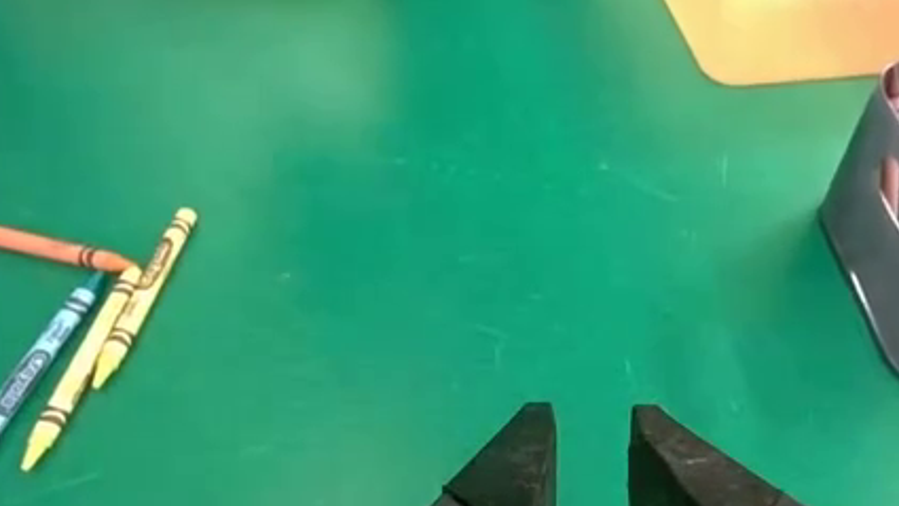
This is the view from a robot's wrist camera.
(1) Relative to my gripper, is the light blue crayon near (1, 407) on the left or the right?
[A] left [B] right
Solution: [A] left
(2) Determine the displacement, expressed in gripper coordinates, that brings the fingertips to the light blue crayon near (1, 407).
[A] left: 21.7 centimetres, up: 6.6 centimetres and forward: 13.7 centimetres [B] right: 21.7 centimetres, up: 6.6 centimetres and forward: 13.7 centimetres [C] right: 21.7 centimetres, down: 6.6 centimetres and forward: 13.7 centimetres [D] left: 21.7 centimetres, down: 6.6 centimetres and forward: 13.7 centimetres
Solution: [D] left: 21.7 centimetres, down: 6.6 centimetres and forward: 13.7 centimetres
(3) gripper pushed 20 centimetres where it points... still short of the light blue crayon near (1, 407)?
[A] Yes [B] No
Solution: [B] No
